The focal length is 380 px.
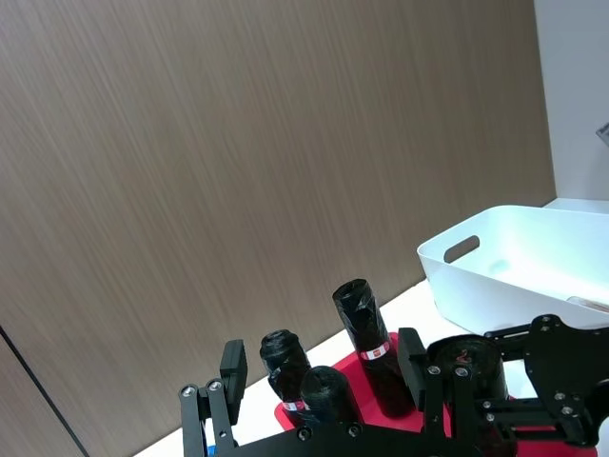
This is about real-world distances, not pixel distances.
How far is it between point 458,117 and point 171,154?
511 mm

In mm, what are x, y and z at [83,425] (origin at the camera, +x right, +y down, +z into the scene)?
(-288, 260, 479)

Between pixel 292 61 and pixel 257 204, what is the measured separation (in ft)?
0.698

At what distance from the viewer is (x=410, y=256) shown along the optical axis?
2.249 ft

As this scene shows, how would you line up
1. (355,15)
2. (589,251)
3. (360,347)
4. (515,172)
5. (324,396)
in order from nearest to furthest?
(324,396), (360,347), (589,251), (355,15), (515,172)

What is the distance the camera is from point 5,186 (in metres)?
0.417

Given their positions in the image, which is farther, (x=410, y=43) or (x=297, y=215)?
(x=410, y=43)

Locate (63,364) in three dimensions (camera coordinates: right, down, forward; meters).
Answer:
(-0.302, 0.175, 0.462)

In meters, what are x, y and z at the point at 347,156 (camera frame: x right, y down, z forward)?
(0.066, -0.107, 0.601)

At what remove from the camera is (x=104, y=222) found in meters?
0.464

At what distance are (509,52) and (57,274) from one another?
2.783 feet

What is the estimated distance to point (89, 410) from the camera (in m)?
0.480

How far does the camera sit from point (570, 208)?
2.598 ft

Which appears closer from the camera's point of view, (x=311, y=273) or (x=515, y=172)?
(x=311, y=273)

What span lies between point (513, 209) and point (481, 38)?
33.3cm

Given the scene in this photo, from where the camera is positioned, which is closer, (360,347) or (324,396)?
(324,396)

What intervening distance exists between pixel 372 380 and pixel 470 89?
559 millimetres

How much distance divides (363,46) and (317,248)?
0.328 metres

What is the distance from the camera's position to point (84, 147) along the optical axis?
0.445 m

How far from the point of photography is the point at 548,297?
38.0 cm

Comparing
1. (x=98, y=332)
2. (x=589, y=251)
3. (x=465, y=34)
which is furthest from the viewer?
(x=465, y=34)

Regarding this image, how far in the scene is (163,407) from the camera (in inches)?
20.50

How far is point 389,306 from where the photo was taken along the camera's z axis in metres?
0.663
